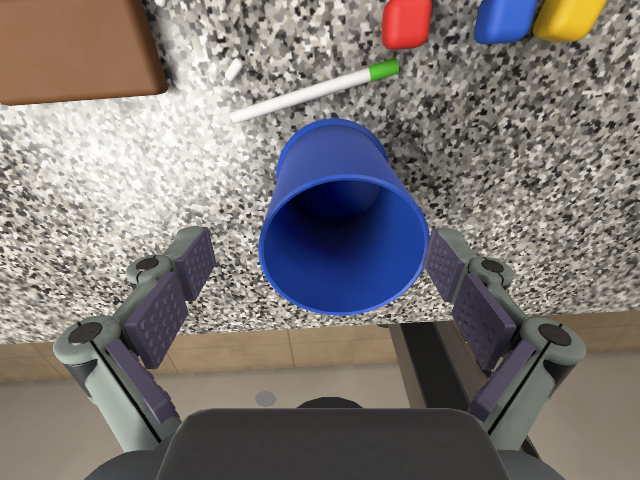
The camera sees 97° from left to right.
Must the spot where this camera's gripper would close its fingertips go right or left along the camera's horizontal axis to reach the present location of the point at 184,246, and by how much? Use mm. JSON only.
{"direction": "left", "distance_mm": 57}

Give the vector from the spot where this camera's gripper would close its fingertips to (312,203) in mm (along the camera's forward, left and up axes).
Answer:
(144, 8, 40)

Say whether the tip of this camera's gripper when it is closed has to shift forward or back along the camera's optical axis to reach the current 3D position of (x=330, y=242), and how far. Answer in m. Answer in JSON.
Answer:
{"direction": "forward", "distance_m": 0.124}

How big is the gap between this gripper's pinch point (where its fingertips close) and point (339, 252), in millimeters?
112

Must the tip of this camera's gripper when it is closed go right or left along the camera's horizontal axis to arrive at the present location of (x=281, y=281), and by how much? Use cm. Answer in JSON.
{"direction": "left", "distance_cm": 2.6}

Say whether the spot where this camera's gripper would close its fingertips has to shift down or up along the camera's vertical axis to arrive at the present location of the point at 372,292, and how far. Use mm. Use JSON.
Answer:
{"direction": "down", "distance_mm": 34}

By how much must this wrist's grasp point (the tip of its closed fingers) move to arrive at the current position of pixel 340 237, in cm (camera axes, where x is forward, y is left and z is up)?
(13.1, -2.0, 0.5)

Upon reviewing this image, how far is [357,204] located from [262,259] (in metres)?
0.15

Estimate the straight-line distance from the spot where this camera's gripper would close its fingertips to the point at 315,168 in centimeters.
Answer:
4.5

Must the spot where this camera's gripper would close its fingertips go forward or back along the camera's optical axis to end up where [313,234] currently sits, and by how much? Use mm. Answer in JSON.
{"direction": "forward", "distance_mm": 129}

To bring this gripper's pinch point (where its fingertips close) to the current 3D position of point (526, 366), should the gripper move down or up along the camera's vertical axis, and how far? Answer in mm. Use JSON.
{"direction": "down", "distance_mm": 30}

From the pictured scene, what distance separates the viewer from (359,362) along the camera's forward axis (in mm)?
1651

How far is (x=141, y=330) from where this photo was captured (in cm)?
8.5

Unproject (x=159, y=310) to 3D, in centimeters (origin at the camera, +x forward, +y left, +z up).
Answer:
(9.5, 5.4, -2.4)

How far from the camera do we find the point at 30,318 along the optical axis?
0.37 meters

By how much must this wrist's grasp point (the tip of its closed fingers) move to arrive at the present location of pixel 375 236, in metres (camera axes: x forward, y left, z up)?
(0.104, -0.048, 0.006)

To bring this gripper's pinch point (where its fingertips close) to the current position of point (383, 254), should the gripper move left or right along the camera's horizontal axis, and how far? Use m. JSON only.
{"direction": "right", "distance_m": 0.049}

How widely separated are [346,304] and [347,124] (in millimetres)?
155

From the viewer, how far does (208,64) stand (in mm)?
223

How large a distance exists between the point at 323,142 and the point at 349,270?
0.10 m
